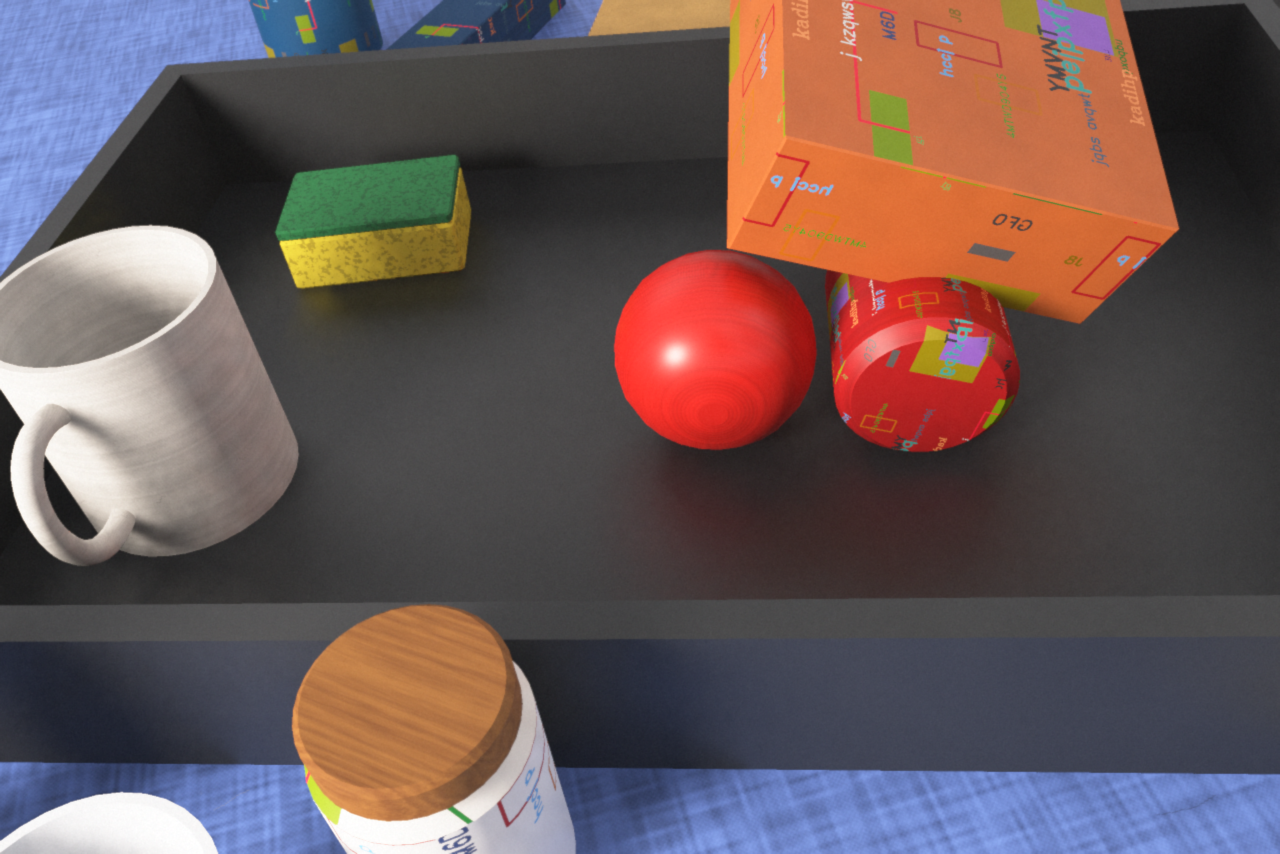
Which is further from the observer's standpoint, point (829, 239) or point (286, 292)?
point (286, 292)

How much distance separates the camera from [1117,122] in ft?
1.40

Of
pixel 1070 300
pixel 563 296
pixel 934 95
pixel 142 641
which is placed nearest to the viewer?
pixel 142 641

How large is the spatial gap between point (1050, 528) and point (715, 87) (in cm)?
31.7

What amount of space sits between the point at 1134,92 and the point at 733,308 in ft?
0.60

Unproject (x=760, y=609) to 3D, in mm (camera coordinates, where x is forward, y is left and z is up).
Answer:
(328, -35, -54)

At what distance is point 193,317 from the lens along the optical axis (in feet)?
1.36

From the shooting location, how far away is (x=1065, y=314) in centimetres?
44.9

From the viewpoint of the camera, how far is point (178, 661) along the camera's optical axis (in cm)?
35.0

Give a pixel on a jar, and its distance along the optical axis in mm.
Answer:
(919, 359), 423 mm

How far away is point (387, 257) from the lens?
582mm

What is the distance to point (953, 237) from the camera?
0.41 metres

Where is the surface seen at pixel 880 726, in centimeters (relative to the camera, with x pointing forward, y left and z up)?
(34.9, -7.5, -9.4)

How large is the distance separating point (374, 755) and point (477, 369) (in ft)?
0.92

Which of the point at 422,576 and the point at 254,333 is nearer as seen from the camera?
the point at 422,576

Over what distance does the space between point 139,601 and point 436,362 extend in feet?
0.56

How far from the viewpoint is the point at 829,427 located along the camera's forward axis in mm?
481

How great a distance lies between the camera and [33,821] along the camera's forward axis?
0.962 ft
